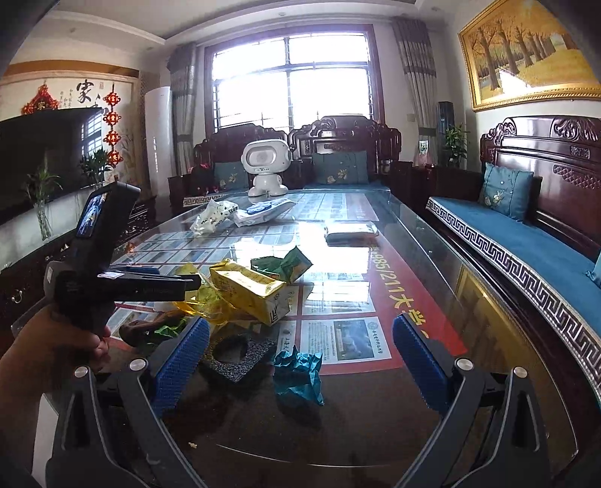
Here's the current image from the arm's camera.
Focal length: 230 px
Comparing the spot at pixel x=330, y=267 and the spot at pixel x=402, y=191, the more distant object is the spot at pixel x=402, y=191.
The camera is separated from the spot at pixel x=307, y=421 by six inches.
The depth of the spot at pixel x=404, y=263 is sixteen inches.
